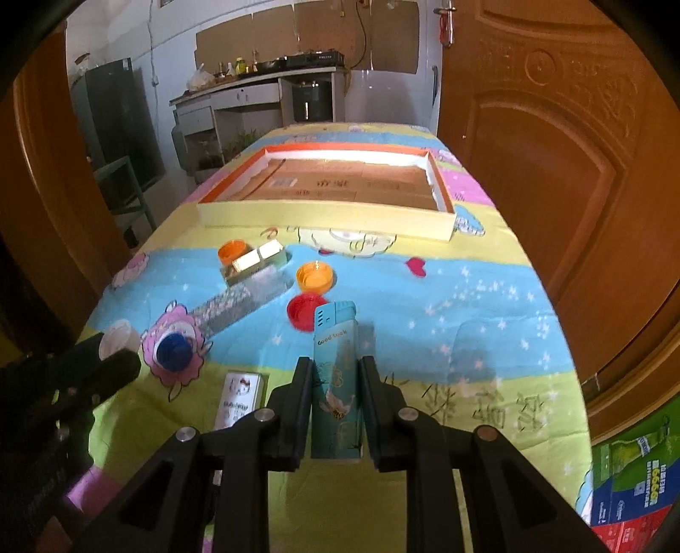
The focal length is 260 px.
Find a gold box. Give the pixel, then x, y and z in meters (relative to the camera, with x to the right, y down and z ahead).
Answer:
(255,264), at (-0.072, -0.029, 0.220)

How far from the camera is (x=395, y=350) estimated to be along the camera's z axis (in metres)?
0.177

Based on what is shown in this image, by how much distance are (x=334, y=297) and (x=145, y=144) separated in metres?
3.003

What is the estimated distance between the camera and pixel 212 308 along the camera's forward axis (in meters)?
0.186

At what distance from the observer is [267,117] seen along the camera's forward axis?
1.547 m

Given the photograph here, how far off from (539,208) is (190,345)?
660 mm

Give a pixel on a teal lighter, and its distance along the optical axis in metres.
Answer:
(336, 340), 0.126 metres

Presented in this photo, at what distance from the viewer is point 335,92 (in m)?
1.192

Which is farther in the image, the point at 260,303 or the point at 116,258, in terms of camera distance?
the point at 116,258

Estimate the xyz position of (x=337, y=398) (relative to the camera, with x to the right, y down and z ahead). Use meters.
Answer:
(0.000, 0.045, 0.110)

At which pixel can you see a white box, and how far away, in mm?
[238,400], 146 mm

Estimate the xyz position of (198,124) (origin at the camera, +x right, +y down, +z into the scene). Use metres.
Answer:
(-0.987, -1.219, 1.353)

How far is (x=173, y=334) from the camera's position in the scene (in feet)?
0.578

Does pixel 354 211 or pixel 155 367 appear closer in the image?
pixel 155 367

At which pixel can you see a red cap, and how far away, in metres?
[300,311], 0.197 metres

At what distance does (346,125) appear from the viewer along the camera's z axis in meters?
0.656

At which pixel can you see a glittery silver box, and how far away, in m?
(238,306), 0.194 m

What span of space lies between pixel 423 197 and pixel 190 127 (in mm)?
1919

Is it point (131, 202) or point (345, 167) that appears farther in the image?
point (131, 202)

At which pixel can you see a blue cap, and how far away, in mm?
(174, 349), 171 mm

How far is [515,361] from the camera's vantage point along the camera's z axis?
163 mm

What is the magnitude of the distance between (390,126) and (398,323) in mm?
702

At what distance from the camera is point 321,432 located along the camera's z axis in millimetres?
102
